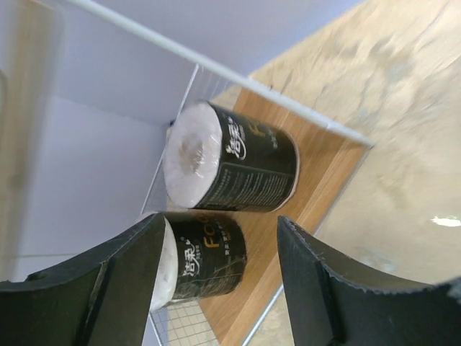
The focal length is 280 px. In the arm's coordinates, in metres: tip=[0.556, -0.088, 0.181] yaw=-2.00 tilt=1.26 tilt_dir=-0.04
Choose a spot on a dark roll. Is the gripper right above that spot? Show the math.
Dark roll: at (238, 167)
Spot straight below the gripper: (356, 231)
Gap right in the image ≈ -0.048 m
Gap up in the image ≈ 0.050 m
Image right, in the arm's axes = (cos(yaw), sin(yaw)) = (cos(-2.00), sin(-2.00)) = (-0.416, -0.909)
Image up, in the arm's axes = (-sin(yaw), cos(yaw)) = (0.909, -0.416)
Move = gap right × image right + gap up × image up = -0.048 × (-0.416, -0.909) + 0.050 × (0.909, -0.416) = (0.065, 0.023) m
New position = tip + move = (0.556, -0.088) + (0.065, 0.023) = (0.621, -0.065) m
Length of the move = √(0.065² + 0.023²) = 0.069 m
Lined up (within 0.02 m)? 0.069 ≥ 0.02, so no
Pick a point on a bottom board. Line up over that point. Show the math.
Bottom board: at (328, 173)
Spot straight below the gripper: (356, 231)
Gap right in the image ≈ -0.016 m
Gap up in the image ≈ 0.053 m
Image right, in the arm's axes = (cos(yaw), sin(yaw)) = (cos(-2.00), sin(-2.00)) = (-0.416, -0.909)
Image up, in the arm's axes = (-sin(yaw), cos(yaw)) = (0.909, -0.416)
Move = gap right × image right + gap up × image up = -0.016 × (-0.416, -0.909) + 0.053 × (0.909, -0.416) = (0.055, -0.008) m
New position = tip + move = (0.556, -0.088) + (0.055, -0.008) = (0.611, -0.096) m
Length of the move = √(0.055² + (-0.008)²) = 0.056 m
Lined up before moving (within 0.02 m)? 0.056 ≥ 0.02, so no
